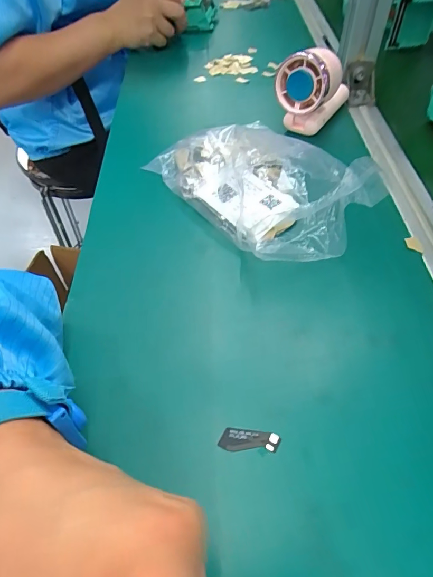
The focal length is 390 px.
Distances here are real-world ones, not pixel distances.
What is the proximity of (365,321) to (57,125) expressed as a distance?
0.659m

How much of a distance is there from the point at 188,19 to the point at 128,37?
12.2 cm

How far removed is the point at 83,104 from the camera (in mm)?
693

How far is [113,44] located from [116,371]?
1.858 feet

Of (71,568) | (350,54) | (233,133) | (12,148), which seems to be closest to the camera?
(71,568)

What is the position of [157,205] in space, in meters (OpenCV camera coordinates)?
(-0.060, -0.084, 0.397)

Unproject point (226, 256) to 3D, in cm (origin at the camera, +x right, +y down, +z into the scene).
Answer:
(0.9, -2.9, 35.2)

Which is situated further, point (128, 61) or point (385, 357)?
point (128, 61)

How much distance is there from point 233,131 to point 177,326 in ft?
0.669

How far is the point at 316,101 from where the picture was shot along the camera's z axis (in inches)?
16.72

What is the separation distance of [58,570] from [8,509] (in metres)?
0.027

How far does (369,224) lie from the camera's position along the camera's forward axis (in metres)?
0.322

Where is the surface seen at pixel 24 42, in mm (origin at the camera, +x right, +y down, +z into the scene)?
(-273, -350, 557)

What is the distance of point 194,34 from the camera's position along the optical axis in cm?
68.2

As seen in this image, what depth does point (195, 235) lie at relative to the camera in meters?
0.363

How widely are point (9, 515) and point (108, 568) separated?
0.123ft

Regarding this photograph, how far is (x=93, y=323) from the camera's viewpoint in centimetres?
31.5

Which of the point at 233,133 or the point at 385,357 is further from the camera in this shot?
the point at 233,133

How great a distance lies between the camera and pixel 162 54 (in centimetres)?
63.3

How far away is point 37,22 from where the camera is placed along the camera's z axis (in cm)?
58.3

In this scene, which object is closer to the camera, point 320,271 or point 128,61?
point 320,271

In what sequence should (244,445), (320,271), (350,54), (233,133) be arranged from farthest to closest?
(350,54) > (233,133) > (320,271) > (244,445)

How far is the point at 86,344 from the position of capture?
30.4 cm
